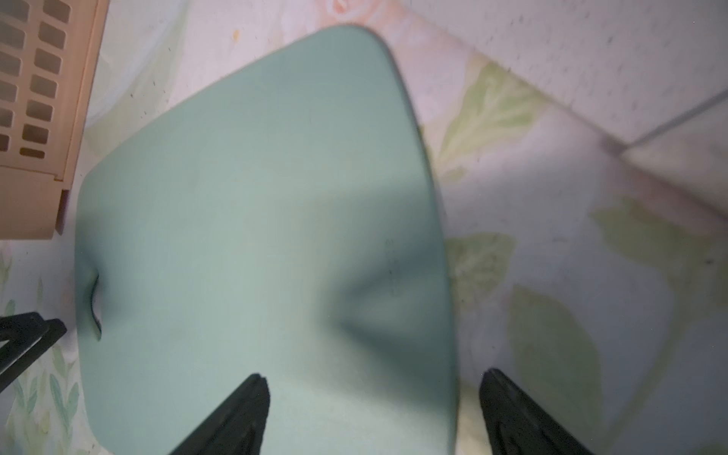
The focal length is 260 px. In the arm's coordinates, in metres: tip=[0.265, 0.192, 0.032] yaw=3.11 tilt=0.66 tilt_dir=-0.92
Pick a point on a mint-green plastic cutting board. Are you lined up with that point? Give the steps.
Mint-green plastic cutting board: at (259, 236)
Where the gripper would land if lowered vertically: (392, 362)
Offset right in the image ≈ -0.079 m
Offset up in the image ≈ 0.050 m
Image right, in the arm's axes = (cos(yaw), sin(yaw)) = (cos(3.11), sin(3.11)) = (-1.000, 0.032)
Image up, in the arm's axes = (-sin(yaw), cos(yaw)) = (-0.032, -1.000)
Move = offset right · image right + offset up · image up = -0.079 · (-1.000, 0.032) + 0.050 · (-0.032, -1.000) = (0.077, -0.053) m
Goal = tip + move = (0.265, 0.192) + (0.077, -0.053) = (0.342, 0.139) m
Distance to move = √(0.077² + (-0.053)²) = 0.093 m
Lined up (within 0.02 m)? 0.093 ≥ 0.02, so no
